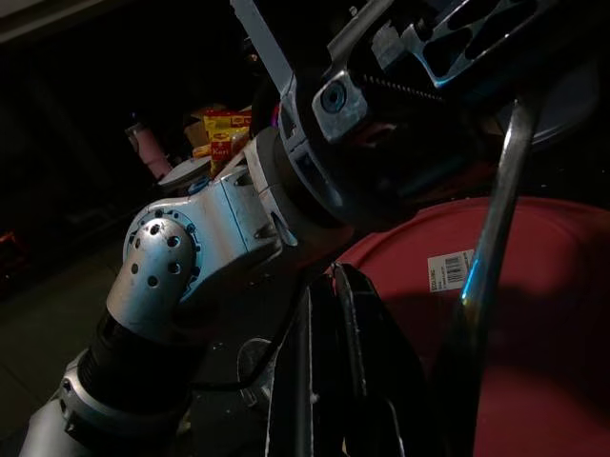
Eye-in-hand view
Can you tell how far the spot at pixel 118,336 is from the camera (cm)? 19.5 cm
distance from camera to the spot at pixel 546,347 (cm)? 18.1 cm
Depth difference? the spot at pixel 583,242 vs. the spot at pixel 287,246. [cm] 5.8 cm
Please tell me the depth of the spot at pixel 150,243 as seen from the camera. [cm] 18.7 cm
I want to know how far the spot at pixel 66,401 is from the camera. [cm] 20.6 cm
